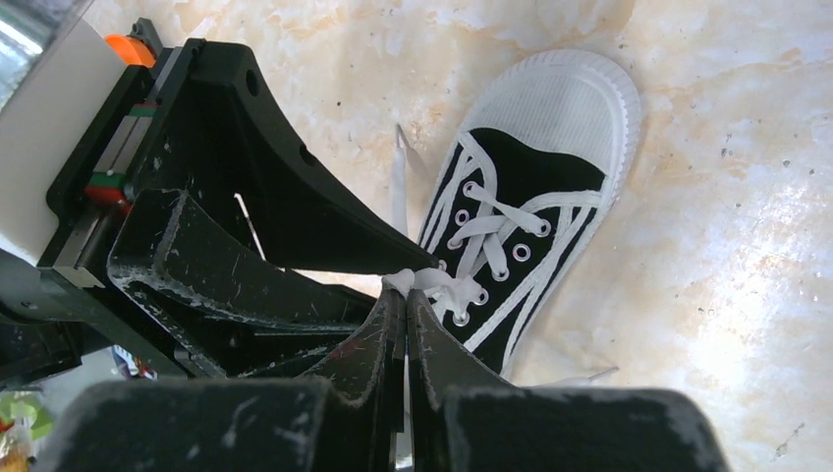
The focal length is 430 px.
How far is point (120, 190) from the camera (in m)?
0.092
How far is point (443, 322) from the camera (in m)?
0.215
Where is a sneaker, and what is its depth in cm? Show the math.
Location: (533, 172)
Endpoints: (449, 153), (590, 238)
Size in pixels = sqrt((590 - 449)**2 + (238 - 153)**2) = 165 px
Real size ~ 8.6 cm
Depth = focal length * real size / size in pixels = 430 * 8.6 / 165 = 22.4 cm
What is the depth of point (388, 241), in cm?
16.9
